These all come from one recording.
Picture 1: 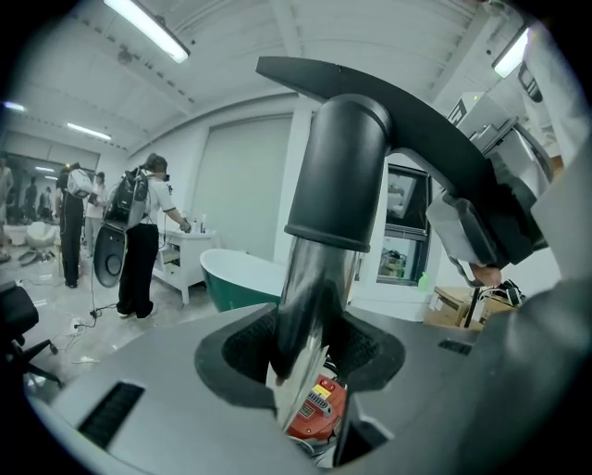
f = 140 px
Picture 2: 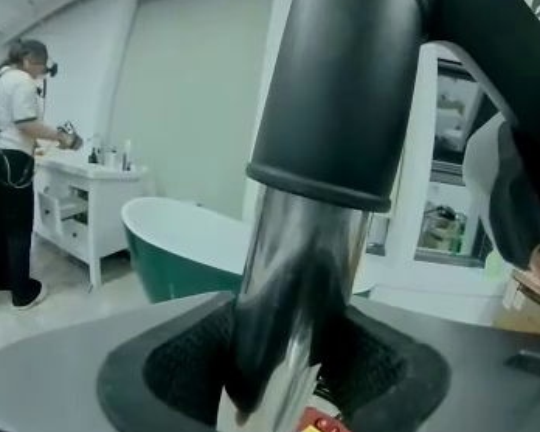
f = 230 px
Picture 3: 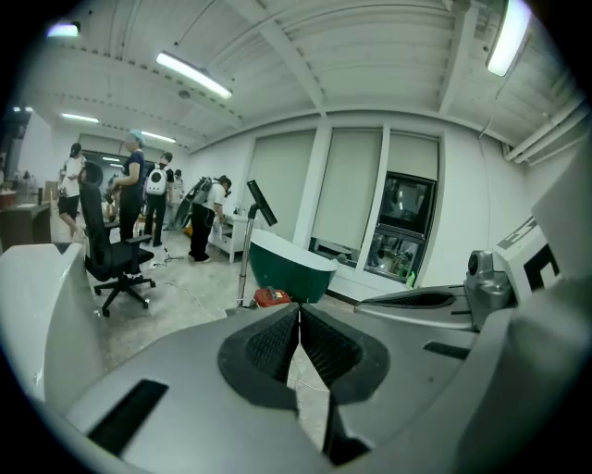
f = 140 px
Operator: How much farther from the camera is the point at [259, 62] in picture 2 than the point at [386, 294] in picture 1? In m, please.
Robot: 0.23
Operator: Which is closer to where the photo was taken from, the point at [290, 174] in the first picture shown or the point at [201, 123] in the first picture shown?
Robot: point at [290, 174] in the first picture shown
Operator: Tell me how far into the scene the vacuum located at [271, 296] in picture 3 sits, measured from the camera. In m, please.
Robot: 0.90
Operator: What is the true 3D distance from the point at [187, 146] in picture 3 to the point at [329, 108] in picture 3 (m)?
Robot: 5.10
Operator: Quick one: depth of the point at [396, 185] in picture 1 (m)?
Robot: 1.47
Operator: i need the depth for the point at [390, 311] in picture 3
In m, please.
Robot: 0.09
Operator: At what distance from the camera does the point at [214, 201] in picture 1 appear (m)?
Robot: 1.85
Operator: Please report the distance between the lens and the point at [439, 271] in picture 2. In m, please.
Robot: 1.39
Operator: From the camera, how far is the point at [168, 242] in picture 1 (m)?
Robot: 1.23
